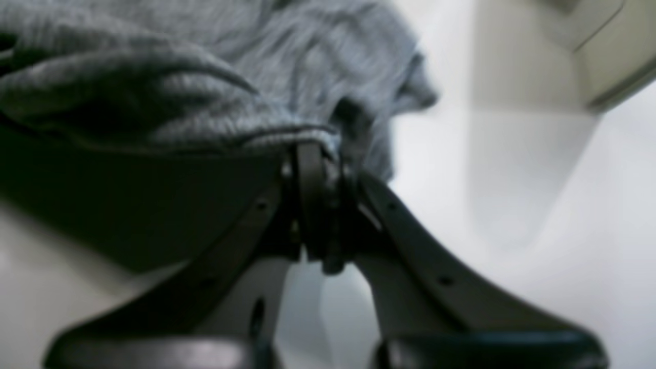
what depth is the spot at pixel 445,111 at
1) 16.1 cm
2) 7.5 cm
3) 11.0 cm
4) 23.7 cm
4) 23.7 cm
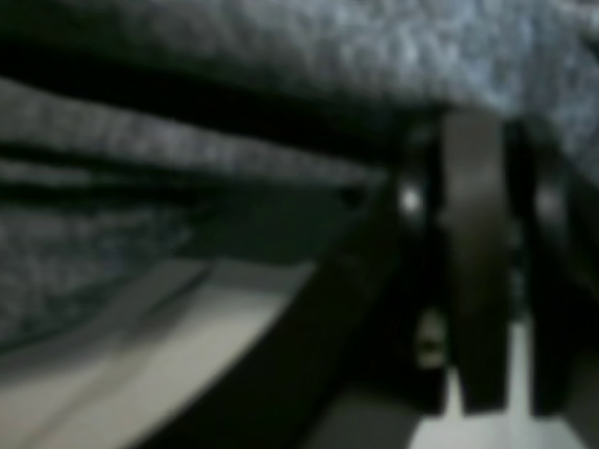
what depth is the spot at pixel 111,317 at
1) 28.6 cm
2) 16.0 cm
2) 16.0 cm
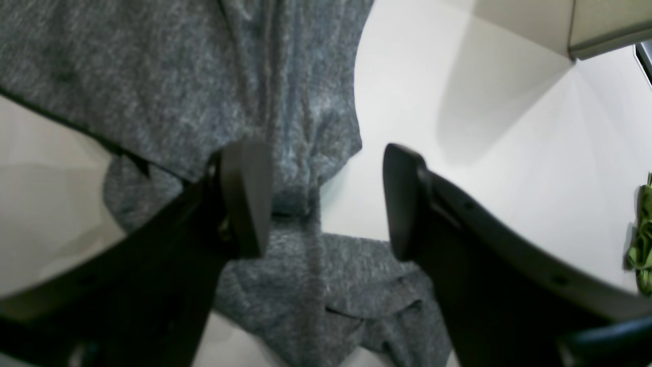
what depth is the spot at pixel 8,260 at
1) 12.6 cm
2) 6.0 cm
1) 12.6 cm
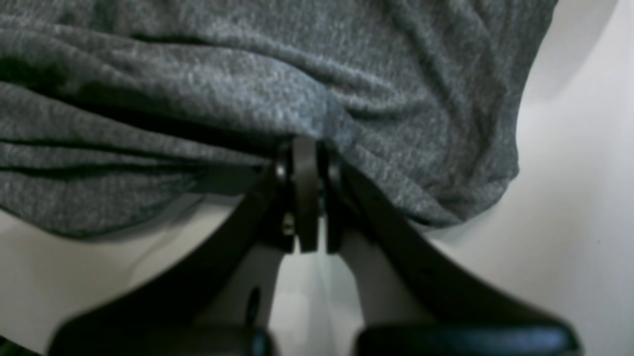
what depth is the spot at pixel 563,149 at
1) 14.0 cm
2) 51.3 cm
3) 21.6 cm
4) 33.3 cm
3) 21.6 cm
